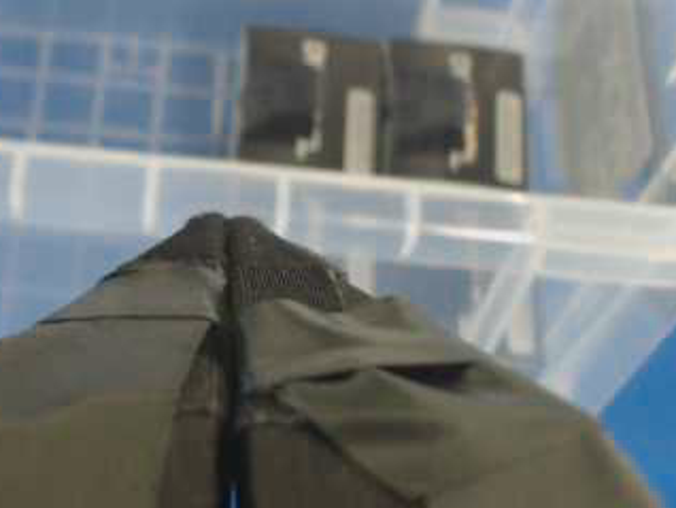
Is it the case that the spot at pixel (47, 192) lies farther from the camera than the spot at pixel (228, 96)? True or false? False.
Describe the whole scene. Two dark, olive-toned gripper fingers fill the lower part of the view, with their tips close together. Beyond them is a clear plastic container with two black rectangular items that have pale grey parts, and a long grey object to the right. The background is blue and the photo is blurry.
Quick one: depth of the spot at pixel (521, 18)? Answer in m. 0.51 m.
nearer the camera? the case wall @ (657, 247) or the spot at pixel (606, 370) The case wall @ (657, 247).
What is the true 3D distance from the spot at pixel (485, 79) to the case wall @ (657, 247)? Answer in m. 0.17 m.
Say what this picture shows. A dark gripper points toward a clear plastic container with black and grey rectangular items, against a blue background.
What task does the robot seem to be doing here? Possibly handling items in a clear container
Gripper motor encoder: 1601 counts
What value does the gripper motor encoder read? 1601 counts
